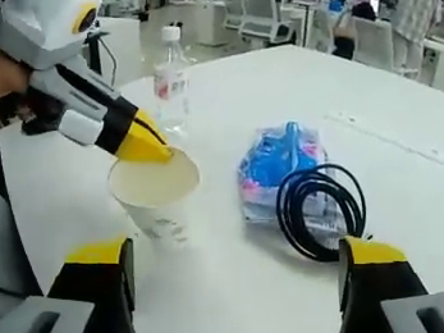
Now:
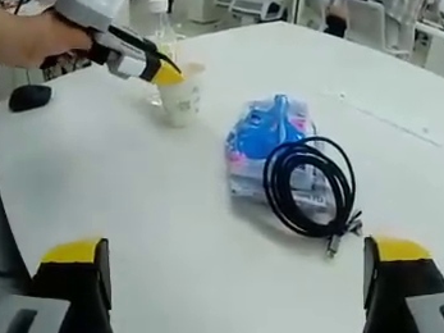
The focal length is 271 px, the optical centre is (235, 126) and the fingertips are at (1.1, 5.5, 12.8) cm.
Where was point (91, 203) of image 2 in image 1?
[105, 226]
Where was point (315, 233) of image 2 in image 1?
[326, 258]
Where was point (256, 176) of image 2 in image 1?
[269, 203]
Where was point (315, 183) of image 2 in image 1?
[326, 209]
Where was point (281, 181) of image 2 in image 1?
[294, 208]
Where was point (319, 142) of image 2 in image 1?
[330, 169]
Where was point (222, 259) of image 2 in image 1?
[236, 284]
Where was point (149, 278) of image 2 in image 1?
[164, 301]
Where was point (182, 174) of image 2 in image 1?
[196, 202]
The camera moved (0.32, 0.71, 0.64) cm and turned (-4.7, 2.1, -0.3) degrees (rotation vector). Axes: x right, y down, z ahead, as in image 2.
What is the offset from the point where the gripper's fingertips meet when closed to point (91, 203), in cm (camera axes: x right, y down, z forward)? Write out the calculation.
In image 1: (105, 226)
Lens distortion: too large to triangulate
Estimated depth ≈ 26.5 cm
Right of the camera ≈ -16.3 cm
Down from the camera ≈ 8.7 cm
From the fingertips = (right, down, depth) - fingertips = (-16.3, 8.7, 26.5) - (1.1, 5.5, 12.8) = (-17.4, 3.2, 13.7) cm
Between the fingers? no
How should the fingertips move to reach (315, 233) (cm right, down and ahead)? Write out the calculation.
In image 1: (326, 258)
Lens distortion: too large to triangulate
Estimated depth ≈ 24.2 cm
Right of the camera ≈ 7.8 cm
Down from the camera ≈ 10.5 cm
From the fingertips = (right, down, depth) - fingertips = (7.8, 10.5, 24.2) - (1.1, 5.5, 12.8) = (6.7, 5.0, 11.4) cm
Between the fingers? no
